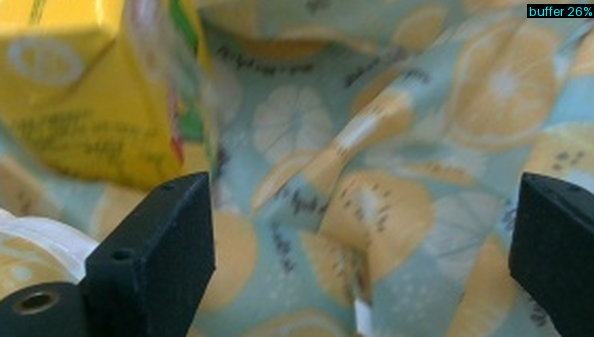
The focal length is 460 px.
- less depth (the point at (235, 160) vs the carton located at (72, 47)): The carton located at (72, 47).
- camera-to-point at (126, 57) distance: 10.4 centimeters.
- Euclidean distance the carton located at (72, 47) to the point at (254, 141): 10.9 centimeters.
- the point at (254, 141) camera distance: 20.4 centimeters.
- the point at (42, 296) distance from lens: 6.7 centimeters.
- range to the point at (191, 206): 9.0 centimeters.
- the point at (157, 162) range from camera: 11.9 centimeters.
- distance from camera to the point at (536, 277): 8.8 centimeters.
